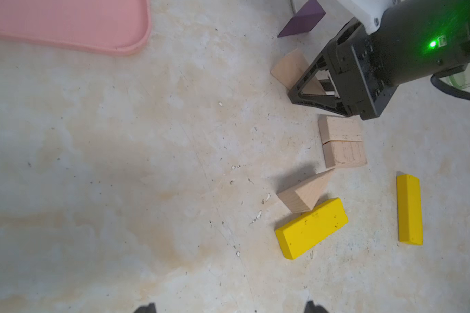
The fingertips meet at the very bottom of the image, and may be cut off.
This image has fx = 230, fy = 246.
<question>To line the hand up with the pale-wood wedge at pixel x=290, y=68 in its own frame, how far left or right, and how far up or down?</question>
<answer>right: 3.1 in; up: 2.9 in</answer>
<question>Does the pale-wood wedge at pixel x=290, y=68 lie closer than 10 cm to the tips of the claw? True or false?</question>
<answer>false</answer>
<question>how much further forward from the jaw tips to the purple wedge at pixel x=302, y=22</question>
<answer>10.7 in</answer>
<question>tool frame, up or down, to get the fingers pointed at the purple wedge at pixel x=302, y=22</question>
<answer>up</answer>
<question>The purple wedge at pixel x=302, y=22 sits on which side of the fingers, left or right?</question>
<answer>right</answer>
